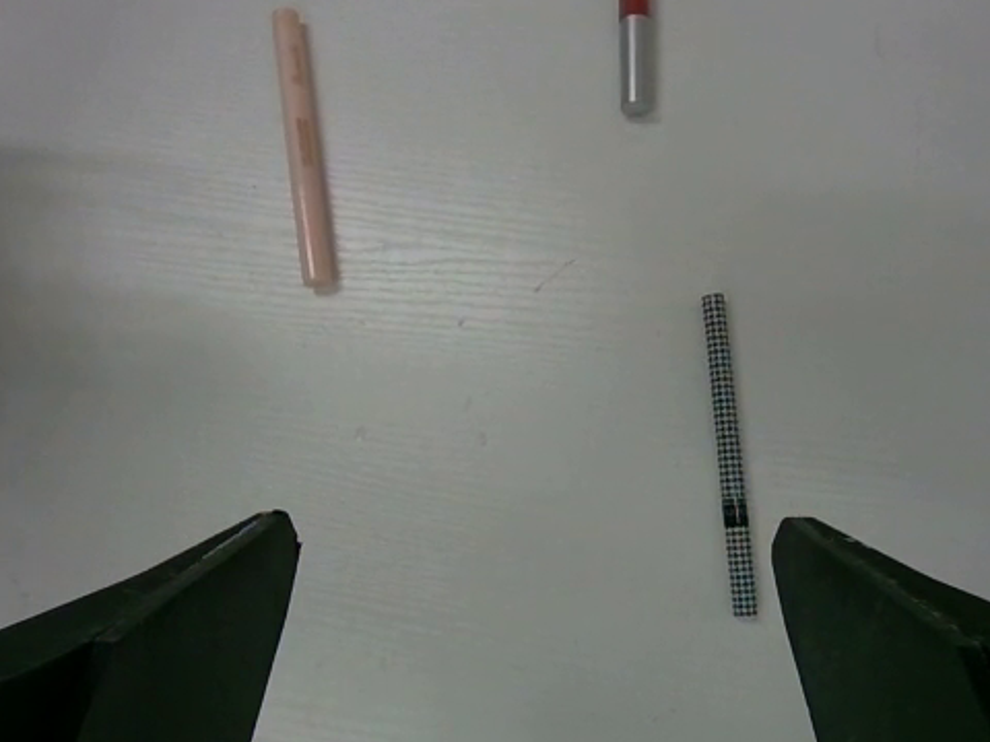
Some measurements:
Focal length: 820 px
**how far is the red pencil at (640, 50) off the gripper centerline, left or right?**
Right: 1.8 inches.

**Is the closest approach of the TCP's axis to the grey checked pencil at (712, 304) within 2 inches?**
No.

**How much more forward travel do the fingers need to be level with the grey checked pencil at (712, 304)?**
About 6.6 inches.

